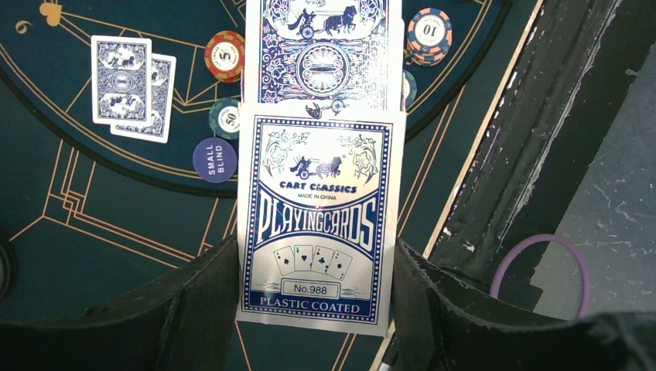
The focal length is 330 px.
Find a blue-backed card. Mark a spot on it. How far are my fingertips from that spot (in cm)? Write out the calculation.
Where the fingertips would meet: pixel (315, 242), depth: about 14.8 cm
Blue-backed card: pixel (121, 57), depth: about 33.5 cm
Forward = object depth - fingertip depth = 33.5 - 14.8 = 18.7 cm
Right of the fingertips: about -20.8 cm
Down from the fingertips: about -15.8 cm
Total distance = sqrt(forward^2 + right^2 + down^2) = sqrt(18.7^2 + (-20.8)^2 + (-15.8)^2) = 32.1 cm
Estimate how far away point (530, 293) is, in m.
0.361
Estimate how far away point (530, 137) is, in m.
0.340
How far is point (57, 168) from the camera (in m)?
0.358
